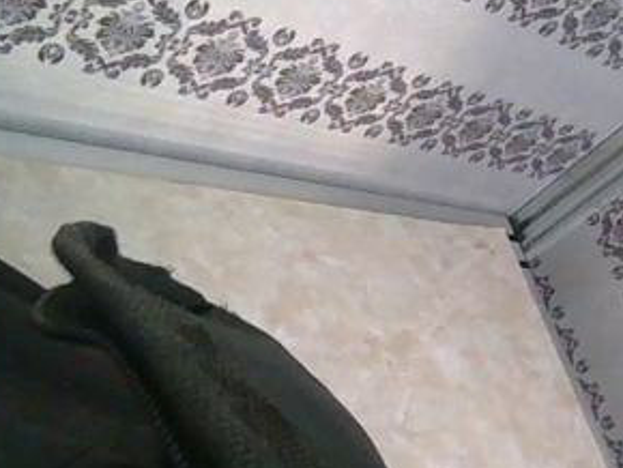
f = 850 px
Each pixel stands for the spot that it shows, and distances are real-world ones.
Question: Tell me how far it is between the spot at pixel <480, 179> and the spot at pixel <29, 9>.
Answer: approx. 0.410 m

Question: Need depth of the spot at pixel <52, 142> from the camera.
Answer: approx. 0.523 m

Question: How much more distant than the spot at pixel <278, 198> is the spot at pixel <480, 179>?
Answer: approx. 0.143 m

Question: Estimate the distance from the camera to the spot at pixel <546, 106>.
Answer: approx. 0.684 m

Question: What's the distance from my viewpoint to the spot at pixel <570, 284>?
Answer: approx. 0.803 m

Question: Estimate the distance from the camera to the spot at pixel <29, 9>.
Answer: approx. 0.468 m

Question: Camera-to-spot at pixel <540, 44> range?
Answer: approx. 0.613 m

